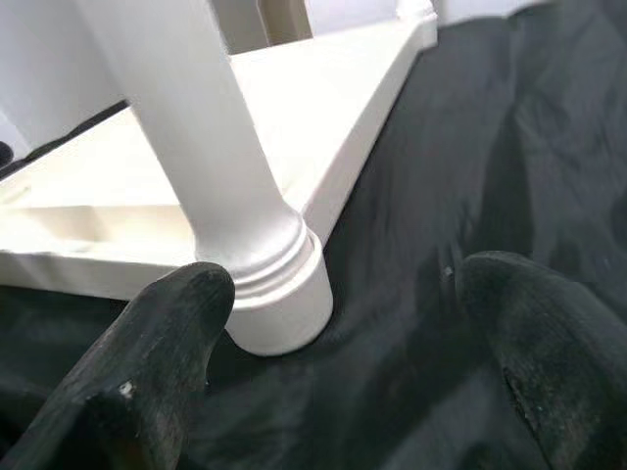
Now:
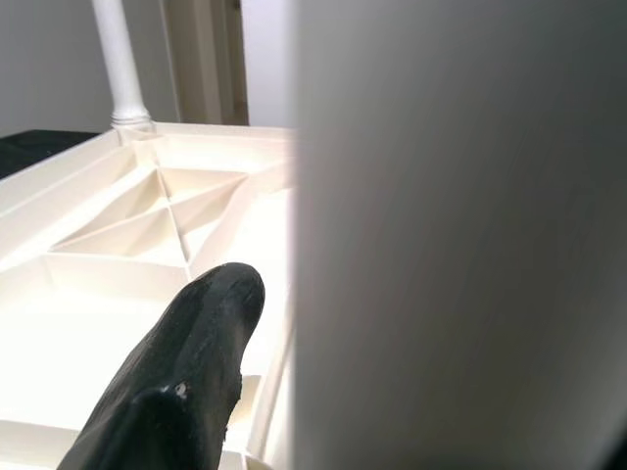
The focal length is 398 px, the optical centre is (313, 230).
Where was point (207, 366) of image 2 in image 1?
on the gripper
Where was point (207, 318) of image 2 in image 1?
on the gripper
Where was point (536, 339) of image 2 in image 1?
out of view
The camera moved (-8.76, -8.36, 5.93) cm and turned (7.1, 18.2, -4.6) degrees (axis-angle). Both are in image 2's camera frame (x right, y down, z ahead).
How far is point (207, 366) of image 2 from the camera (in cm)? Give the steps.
In image 1: it moves with the camera, so can't triangulate
Estimated depth ≈ 6.6 cm
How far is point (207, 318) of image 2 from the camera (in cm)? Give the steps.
In image 1: it moves with the camera, so can't triangulate
Estimated depth ≈ 7.3 cm
